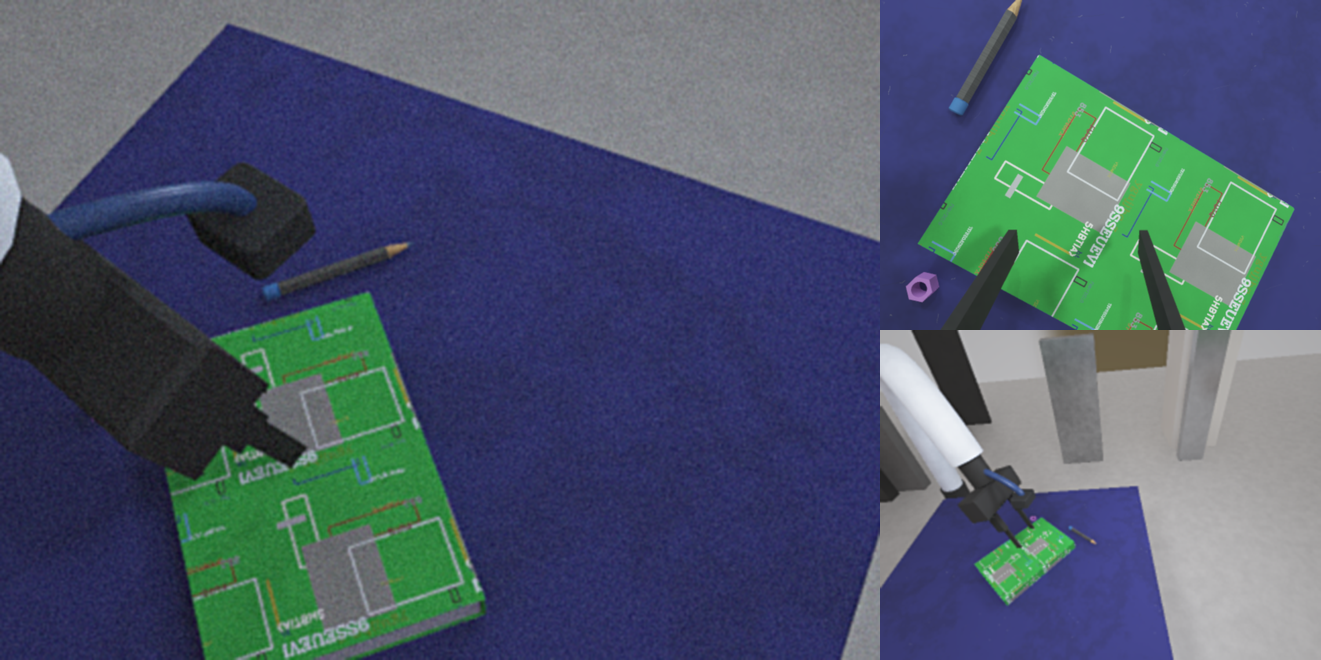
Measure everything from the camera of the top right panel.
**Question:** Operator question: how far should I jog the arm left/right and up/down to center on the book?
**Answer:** Right 1.0 cm / up 0.4 cm.

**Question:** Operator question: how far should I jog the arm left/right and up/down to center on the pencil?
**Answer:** Left 7.5 cm / up 10.7 cm.

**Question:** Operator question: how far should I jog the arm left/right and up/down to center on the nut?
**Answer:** Left 12.3 cm / down 5.7 cm.

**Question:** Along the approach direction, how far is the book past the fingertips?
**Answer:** 3.2 cm.

